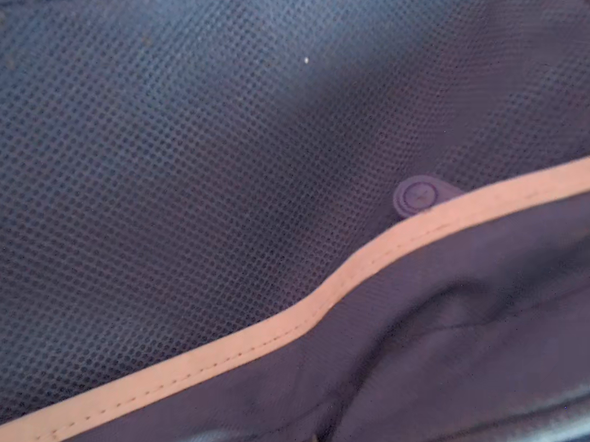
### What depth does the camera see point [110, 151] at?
Close to 0.09 m.

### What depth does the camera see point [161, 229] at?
Close to 0.10 m.

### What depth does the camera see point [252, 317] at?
Close to 0.11 m.

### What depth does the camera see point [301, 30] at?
Close to 0.09 m.

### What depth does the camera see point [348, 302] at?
Close to 0.10 m.

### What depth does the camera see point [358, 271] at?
Close to 0.10 m.

